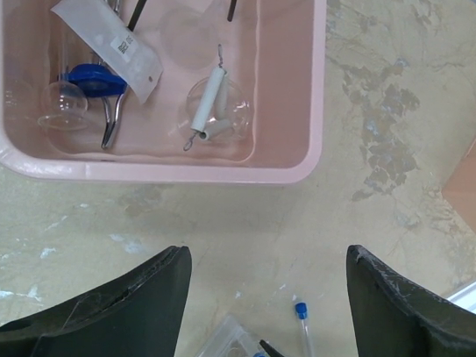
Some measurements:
Viewed in portrait after an anticlockwise quarter-turn, does the white packet at x=83, y=10 lie toward the top or bottom?
=> bottom
If the photo were flipped horizontally, which side would the white packet at x=83, y=10 be on, left or right?
=> right
